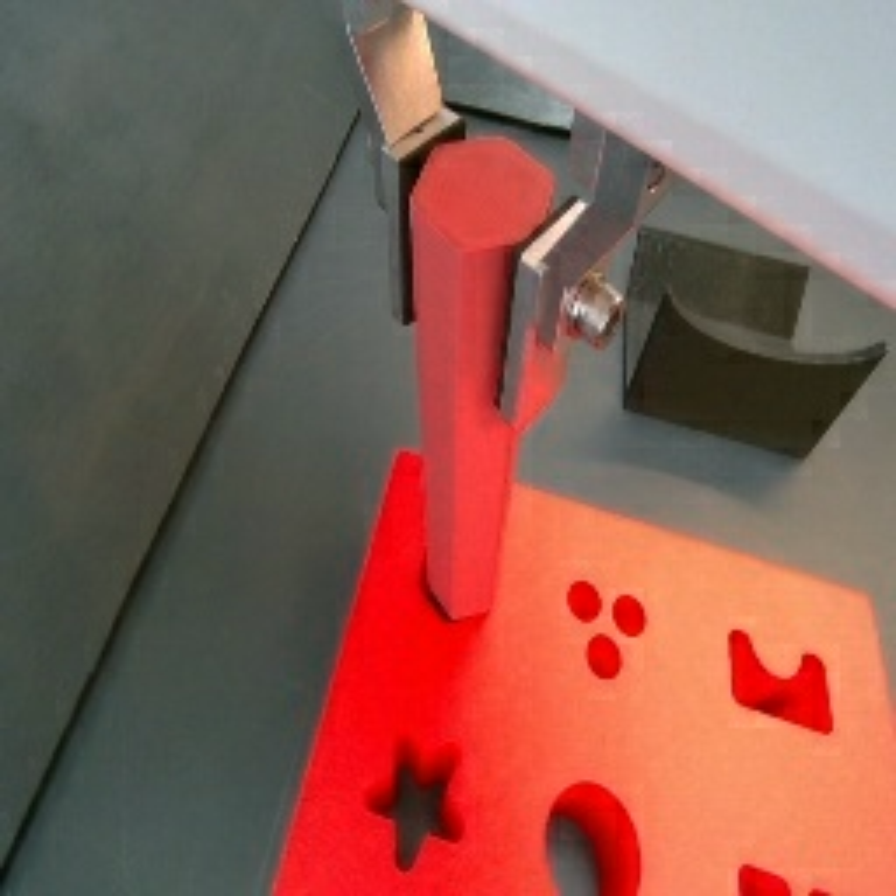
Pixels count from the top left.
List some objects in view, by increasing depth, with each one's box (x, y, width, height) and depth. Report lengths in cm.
red shape sorter board: [276, 455, 620, 441], 22.3 cm
black curved block: [623, 228, 263, 230], 38.7 cm

